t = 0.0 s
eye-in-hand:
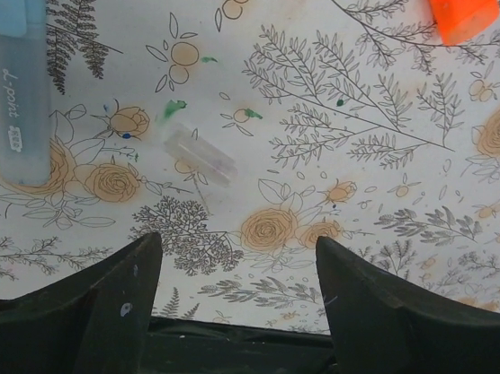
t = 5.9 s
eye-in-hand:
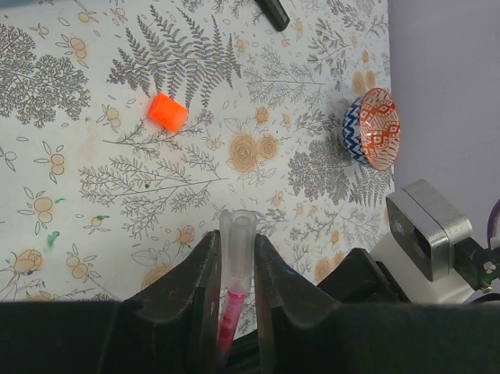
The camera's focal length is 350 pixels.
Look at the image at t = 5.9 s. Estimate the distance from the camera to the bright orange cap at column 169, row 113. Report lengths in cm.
Approx. 32.4 centimetres.

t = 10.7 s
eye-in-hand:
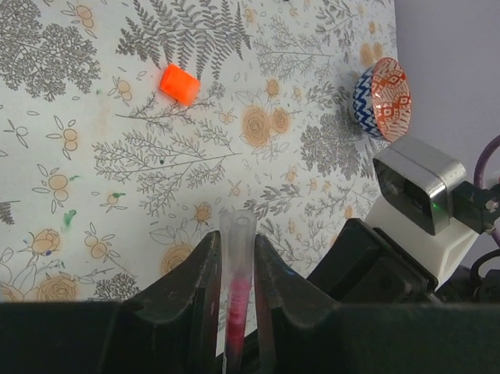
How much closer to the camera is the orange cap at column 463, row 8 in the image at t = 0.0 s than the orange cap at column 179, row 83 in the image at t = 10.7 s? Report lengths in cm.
14.3 centimetres.

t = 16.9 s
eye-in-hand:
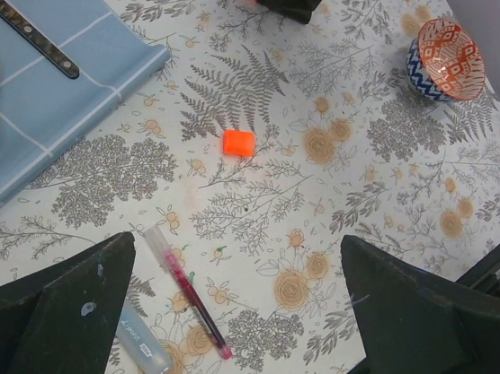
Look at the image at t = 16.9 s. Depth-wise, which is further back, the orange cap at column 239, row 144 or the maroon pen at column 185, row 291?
The orange cap.

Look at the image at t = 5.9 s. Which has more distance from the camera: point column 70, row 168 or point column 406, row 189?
Point column 70, row 168.

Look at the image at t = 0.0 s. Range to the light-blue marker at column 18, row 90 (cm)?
Approx. 14.6 centimetres.

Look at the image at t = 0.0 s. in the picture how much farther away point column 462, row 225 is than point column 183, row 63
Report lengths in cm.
Approx. 11.7 centimetres.

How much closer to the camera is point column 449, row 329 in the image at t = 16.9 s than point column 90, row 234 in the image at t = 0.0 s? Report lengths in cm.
14.1 centimetres.

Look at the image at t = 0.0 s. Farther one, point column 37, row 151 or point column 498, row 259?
Point column 498, row 259.

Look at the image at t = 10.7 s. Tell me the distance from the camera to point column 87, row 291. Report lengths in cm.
Approx. 26.5 centimetres.

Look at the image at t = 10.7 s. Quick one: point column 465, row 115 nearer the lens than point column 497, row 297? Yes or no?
No.

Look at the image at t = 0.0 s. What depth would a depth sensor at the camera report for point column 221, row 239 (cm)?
Approx. 23.9 centimetres.

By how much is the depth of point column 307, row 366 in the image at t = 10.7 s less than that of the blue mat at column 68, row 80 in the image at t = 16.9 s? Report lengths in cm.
28.7 centimetres.

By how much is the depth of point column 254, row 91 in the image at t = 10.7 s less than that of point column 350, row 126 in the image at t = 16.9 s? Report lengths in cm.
5.9 centimetres.

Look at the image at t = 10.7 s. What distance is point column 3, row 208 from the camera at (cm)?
Approx. 23.0 centimetres.

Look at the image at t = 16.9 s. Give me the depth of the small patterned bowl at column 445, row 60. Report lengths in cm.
Approx. 52.1 centimetres.

